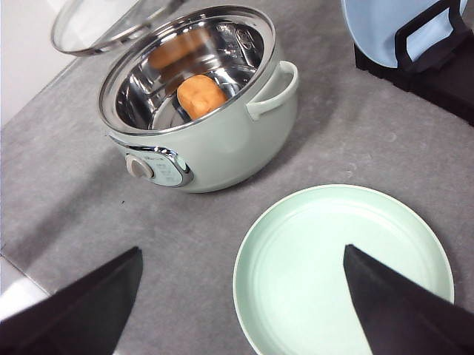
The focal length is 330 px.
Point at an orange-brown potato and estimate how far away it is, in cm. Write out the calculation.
Position in the image: (202, 95)
Edges: (183, 108), (215, 83)
Apparent span = sqrt((215 - 183)^2 + (108 - 83)^2) = 41 px
Real span: about 5.5 cm
Distance = focal length * real span / apparent span = 330 * 5.5 / 41 = 44.3 cm
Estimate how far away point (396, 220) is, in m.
0.339
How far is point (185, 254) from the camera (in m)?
0.414
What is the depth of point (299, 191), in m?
0.384
